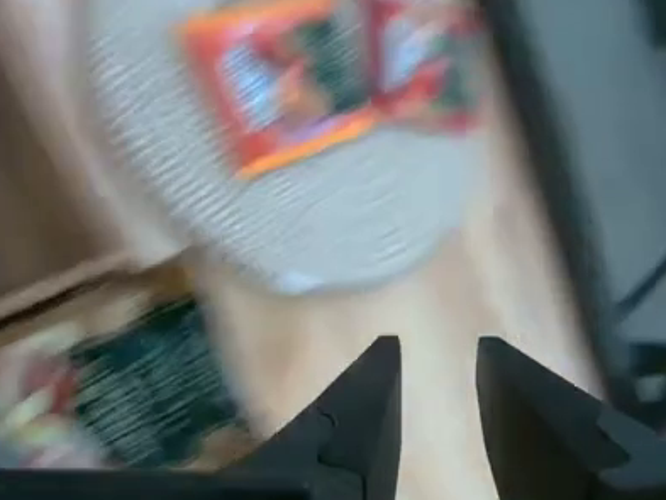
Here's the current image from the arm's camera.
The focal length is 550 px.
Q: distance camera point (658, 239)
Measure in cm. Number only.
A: 213.9
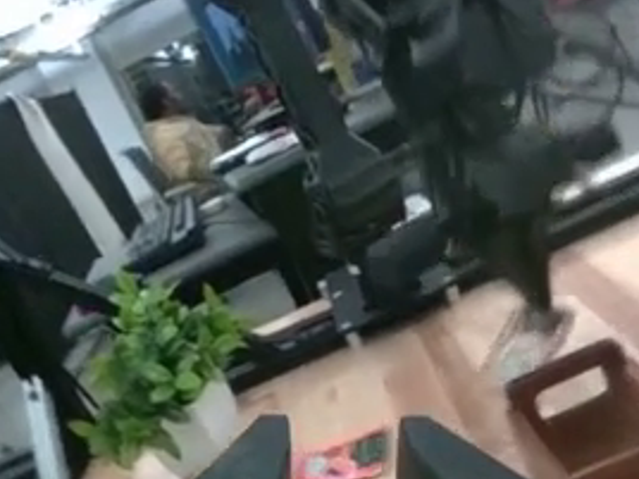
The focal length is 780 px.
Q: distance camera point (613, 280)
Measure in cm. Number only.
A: 66.2
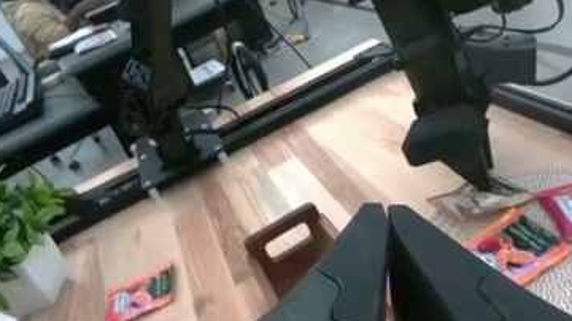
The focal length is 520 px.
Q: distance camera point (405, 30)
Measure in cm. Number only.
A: 42.3
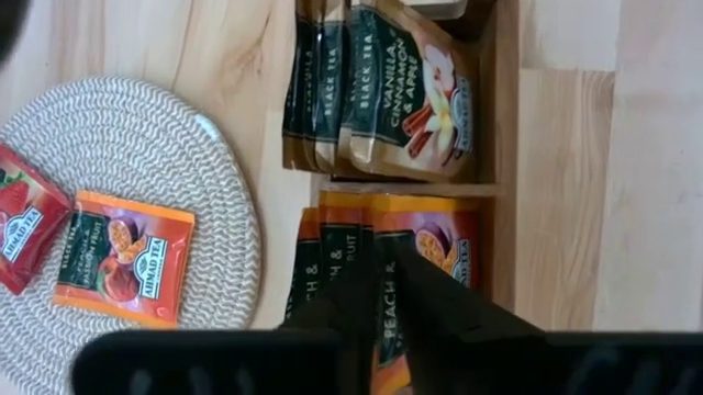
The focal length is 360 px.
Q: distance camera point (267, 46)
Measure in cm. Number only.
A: 19.9
